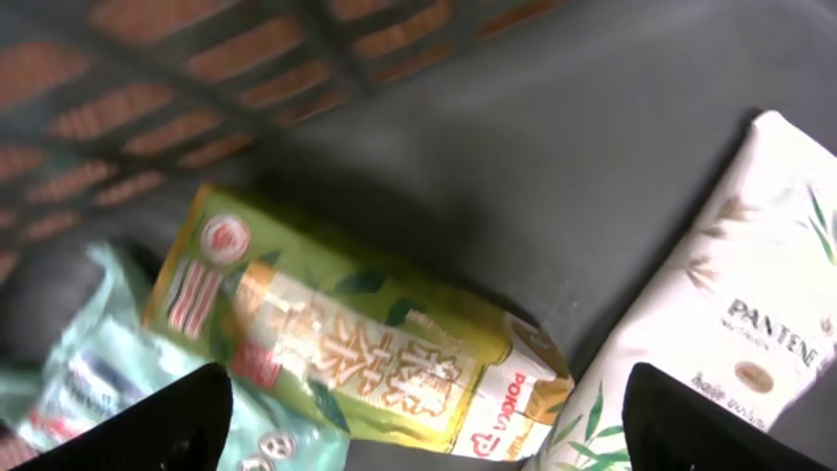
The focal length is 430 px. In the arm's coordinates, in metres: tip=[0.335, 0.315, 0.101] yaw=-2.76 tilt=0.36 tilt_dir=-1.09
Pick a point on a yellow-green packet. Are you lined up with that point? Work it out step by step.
Yellow-green packet: pixel (379, 348)
Going straight down, the gripper lands at: (421, 333)
Gap right in the picture ≈ -0.012 m
Gap up in the picture ≈ -0.004 m
Picture right, in the arm's axes = (cos(yaw), sin(yaw)) = (cos(-2.76), sin(-2.76)) = (-0.928, -0.372)
Picture up, in the arm's axes = (-sin(yaw), cos(yaw)) = (0.372, -0.928)
Move = gap right × picture right + gap up × picture up = -0.012 × (-0.928, -0.372) + (-0.004) × (0.372, -0.928) = (0.010, 0.008) m
New position = tip + move = (0.335, 0.315) + (0.010, 0.008) = (0.345, 0.323) m
Distance to move = √(0.010² + 0.008²) = 0.013 m
Lined up (within 0.02 m)? 0.013 < 0.02, so yes
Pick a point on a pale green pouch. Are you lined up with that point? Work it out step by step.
Pale green pouch: pixel (111, 364)
Going straight down, the gripper lands at: (421, 333)
Gap right in the picture ≈ -0.114 m
Gap up in the picture ≈ -0.020 m
Picture right, in the arm's axes = (cos(yaw), sin(yaw)) = (cos(-2.76), sin(-2.76)) = (-0.928, -0.372)
Picture up, in the arm's axes = (-sin(yaw), cos(yaw)) = (0.372, -0.928)
Move = gap right × picture right + gap up × picture up = -0.114 × (-0.928, -0.372) + (-0.020) × (0.372, -0.928) = (0.098, 0.061) m
New position = tip + move = (0.335, 0.315) + (0.098, 0.061) = (0.433, 0.376) m
Distance to move = √(0.098² + 0.061²) = 0.115 m
Lined up (within 0.02 m)? 0.115 ≥ 0.02, so no
